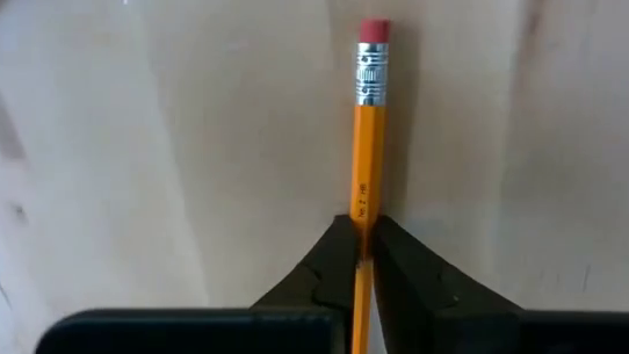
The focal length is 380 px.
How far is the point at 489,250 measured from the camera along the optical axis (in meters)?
0.110

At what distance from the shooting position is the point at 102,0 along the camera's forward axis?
9.2 centimetres

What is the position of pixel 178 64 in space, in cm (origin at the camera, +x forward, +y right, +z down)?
(9.7, -3.4, -2.9)

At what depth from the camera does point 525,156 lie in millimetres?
97

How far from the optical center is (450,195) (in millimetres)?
104

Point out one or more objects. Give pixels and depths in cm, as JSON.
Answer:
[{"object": "pencil", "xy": [367, 132], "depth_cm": 9.1}]

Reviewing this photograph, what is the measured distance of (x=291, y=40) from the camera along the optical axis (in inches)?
3.60

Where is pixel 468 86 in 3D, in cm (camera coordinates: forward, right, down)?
(9.1, 3.9, -2.3)

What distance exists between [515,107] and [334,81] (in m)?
0.047

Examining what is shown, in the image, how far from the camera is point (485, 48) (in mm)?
88

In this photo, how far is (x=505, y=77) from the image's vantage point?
90 mm

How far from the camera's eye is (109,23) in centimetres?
9.4

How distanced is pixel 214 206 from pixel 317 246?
0.138 feet

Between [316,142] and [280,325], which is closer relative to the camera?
[280,325]

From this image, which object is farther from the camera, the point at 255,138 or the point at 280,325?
the point at 255,138

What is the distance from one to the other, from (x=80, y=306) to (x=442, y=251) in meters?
0.122

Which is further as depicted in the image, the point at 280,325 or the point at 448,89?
the point at 448,89

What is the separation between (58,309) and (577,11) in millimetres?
178
